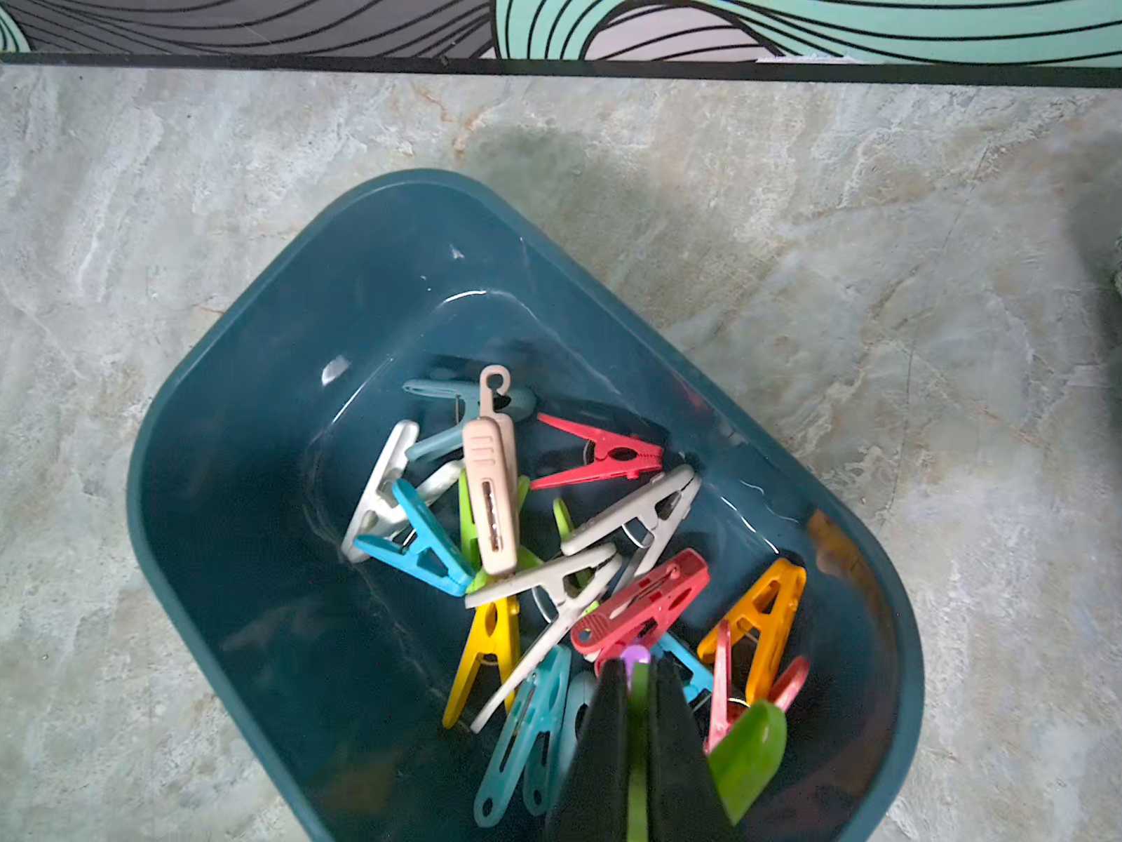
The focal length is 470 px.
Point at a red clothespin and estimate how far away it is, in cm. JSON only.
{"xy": [637, 615], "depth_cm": 16.6}
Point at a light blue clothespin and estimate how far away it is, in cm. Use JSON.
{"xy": [520, 758], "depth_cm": 16.8}
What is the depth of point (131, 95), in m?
0.27
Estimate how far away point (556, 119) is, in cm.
24.1
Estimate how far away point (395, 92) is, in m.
0.26
